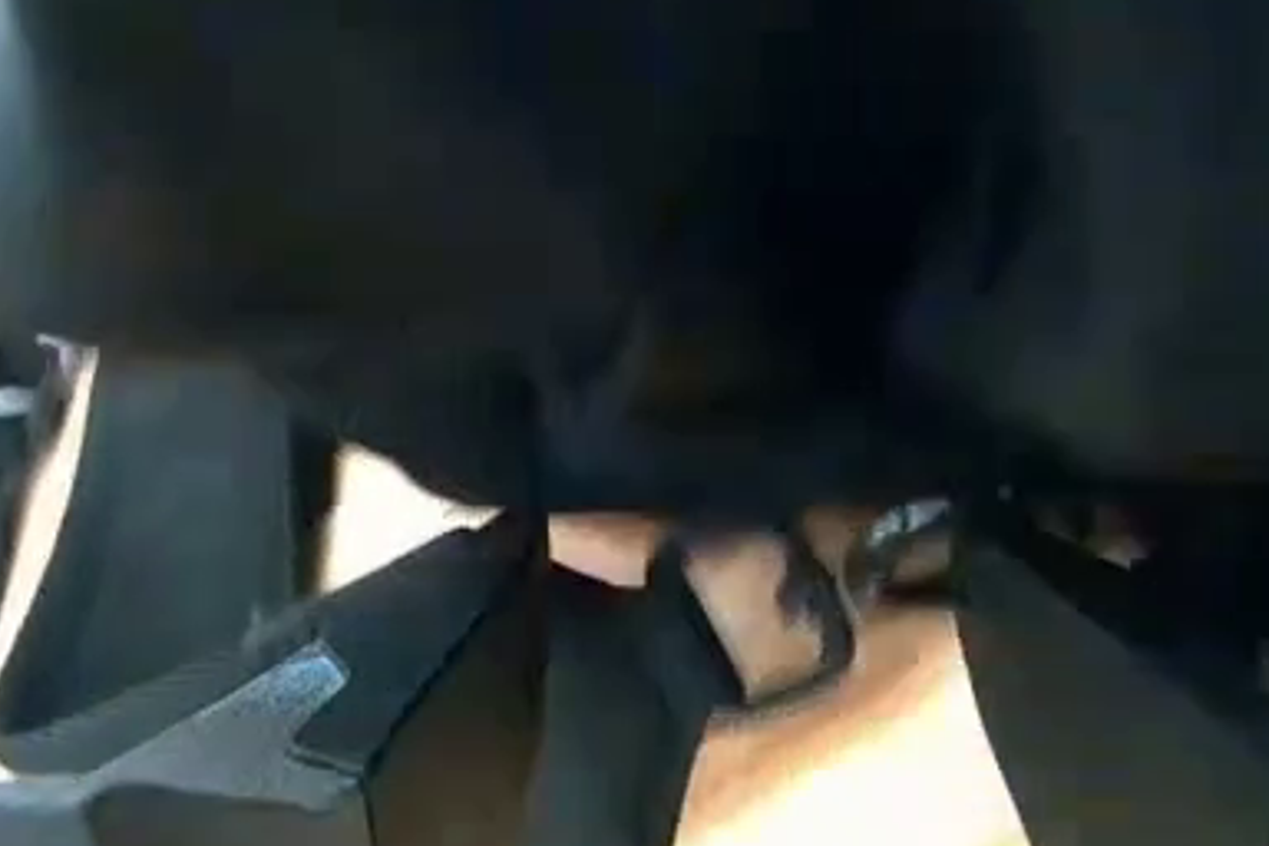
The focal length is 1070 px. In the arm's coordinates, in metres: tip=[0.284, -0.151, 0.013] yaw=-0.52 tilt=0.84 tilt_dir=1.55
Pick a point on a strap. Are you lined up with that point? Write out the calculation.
Strap: at (738, 609)
Going straight down, the gripper lands at: (830, 585)
Gap right in the picture: about -0.012 m
Gap up in the picture: about -0.002 m
Picture right, in the arm's axes = (cos(yaw), sin(yaw)) = (cos(-0.52), sin(-0.52)) = (0.868, -0.497)
Picture up, in the arm's axes = (-sin(yaw), cos(yaw)) = (0.497, 0.868)
Move = gap right * picture right + gap up * picture up = -0.012 * (0.868, -0.497) + (-0.002) * (0.497, 0.868) = (-0.011, 0.004) m
Target = tip + move = (0.284, -0.151) + (-0.011, 0.004) = (0.273, -0.147) m
Length of the move = sqrt((-0.011)^2 + 0.004^2) = 0.012 m
Lined up (within 0.02 m)? 0.012 < 0.02, so yes
